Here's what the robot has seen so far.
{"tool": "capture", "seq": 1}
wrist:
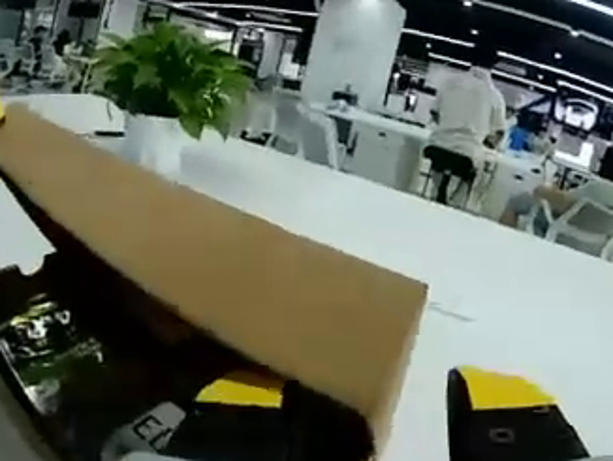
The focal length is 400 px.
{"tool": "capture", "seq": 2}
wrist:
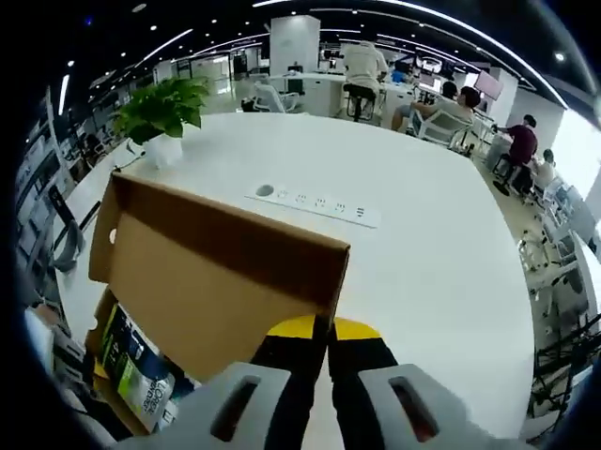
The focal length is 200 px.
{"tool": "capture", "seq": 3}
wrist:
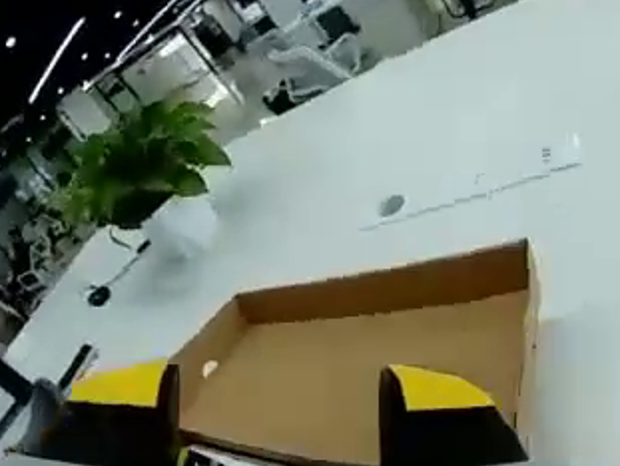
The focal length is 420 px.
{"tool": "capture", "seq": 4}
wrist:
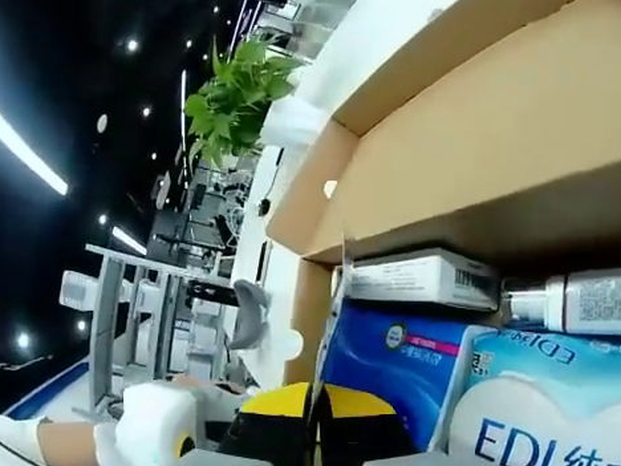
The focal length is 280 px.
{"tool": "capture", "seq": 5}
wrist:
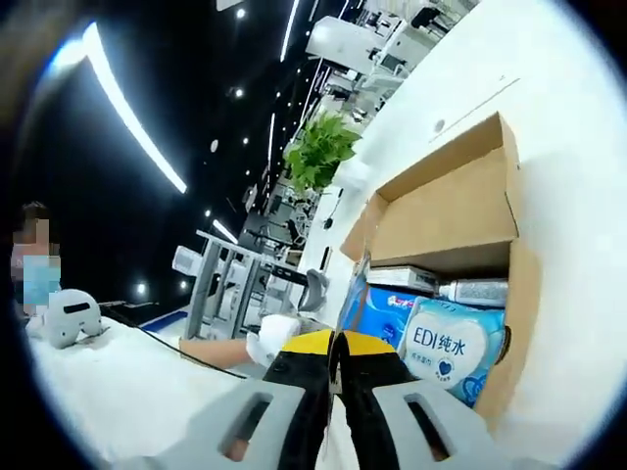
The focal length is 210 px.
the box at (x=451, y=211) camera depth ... 20.7 centimeters
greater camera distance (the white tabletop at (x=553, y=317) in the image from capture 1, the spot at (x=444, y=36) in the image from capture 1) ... The spot at (x=444, y=36) in the image from capture 1
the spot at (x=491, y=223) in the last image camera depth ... 13.5 centimeters
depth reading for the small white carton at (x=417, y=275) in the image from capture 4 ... 13.9 centimeters
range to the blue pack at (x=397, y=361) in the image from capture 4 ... 13.9 centimeters
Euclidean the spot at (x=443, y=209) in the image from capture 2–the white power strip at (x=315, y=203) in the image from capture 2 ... 32.4 centimeters
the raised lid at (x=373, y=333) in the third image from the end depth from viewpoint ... 33.9 centimeters
